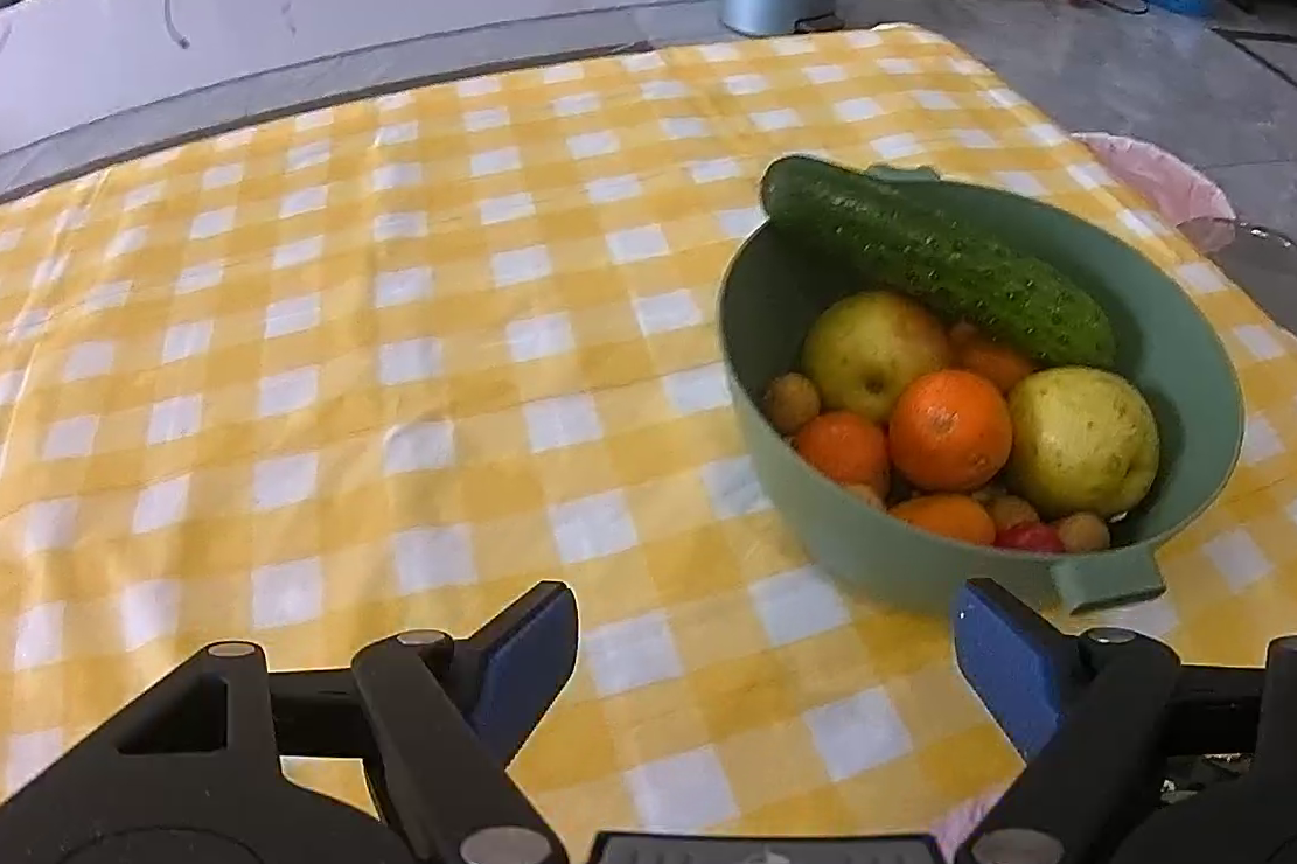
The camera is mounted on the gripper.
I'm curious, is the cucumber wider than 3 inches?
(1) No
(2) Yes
(1)
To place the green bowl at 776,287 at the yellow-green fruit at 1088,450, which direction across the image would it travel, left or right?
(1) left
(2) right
(2)
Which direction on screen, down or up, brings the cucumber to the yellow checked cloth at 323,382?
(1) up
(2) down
(2)
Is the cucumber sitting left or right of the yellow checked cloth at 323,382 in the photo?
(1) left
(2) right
(2)
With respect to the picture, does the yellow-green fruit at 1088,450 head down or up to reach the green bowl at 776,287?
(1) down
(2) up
(2)
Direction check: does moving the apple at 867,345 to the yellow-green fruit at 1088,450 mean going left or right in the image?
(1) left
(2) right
(2)
